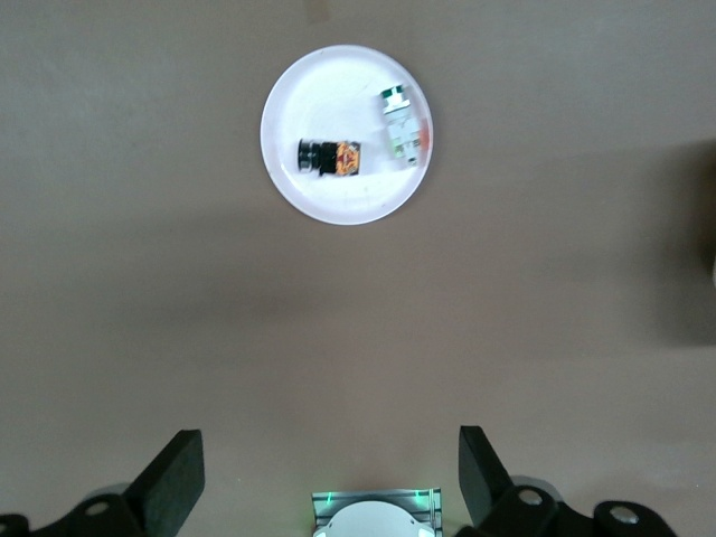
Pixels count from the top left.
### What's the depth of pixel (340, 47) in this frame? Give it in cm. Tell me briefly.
It's roughly 43.4 cm from the lens.

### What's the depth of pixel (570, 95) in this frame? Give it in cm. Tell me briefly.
It's roughly 45.7 cm from the lens.

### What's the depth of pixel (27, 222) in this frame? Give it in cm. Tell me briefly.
It's roughly 52.5 cm from the lens.

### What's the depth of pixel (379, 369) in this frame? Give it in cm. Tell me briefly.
It's roughly 57.5 cm from the lens.

